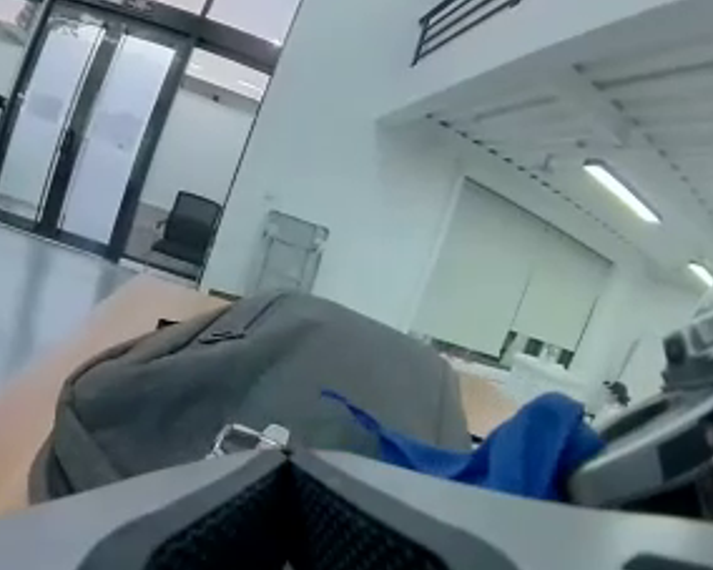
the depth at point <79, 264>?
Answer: 2916 mm
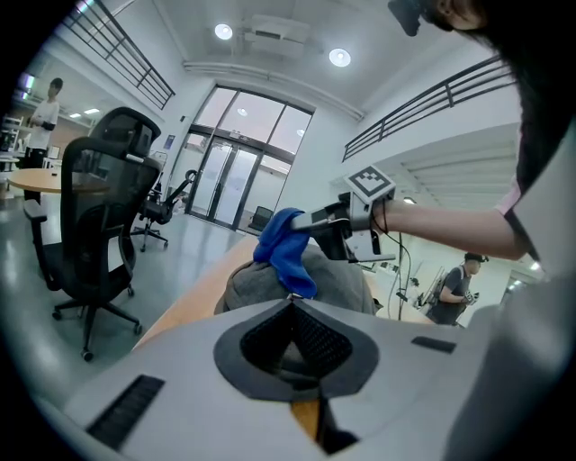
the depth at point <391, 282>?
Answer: 3236 mm
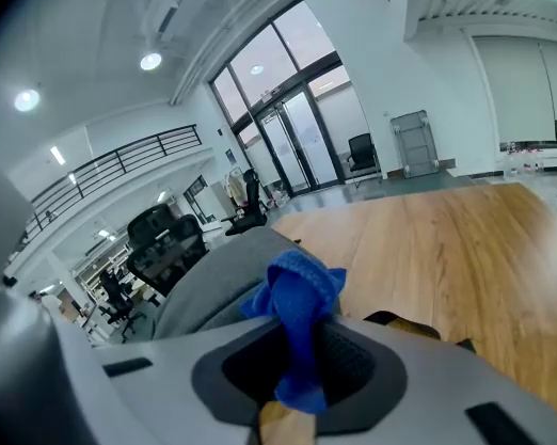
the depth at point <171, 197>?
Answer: 5630 mm
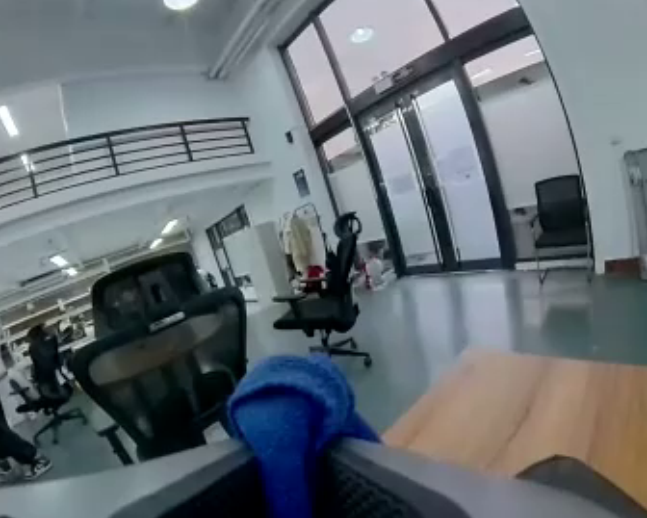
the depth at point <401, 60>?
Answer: 3537 mm
